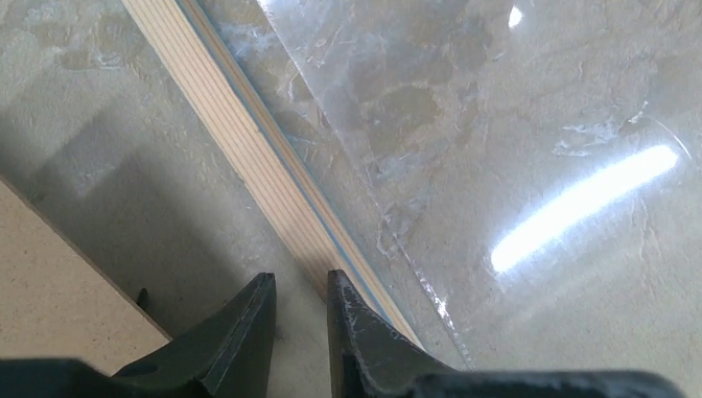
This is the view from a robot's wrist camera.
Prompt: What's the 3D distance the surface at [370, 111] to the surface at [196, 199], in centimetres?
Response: Just about 7.2 centimetres.

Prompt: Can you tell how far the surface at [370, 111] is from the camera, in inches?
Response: Approximately 6.5 inches.

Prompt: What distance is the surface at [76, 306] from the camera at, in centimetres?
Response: Around 12.0 centimetres.

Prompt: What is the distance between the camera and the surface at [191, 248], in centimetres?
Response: Approximately 16.7 centimetres.

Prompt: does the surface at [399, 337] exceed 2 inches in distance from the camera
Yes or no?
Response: Yes

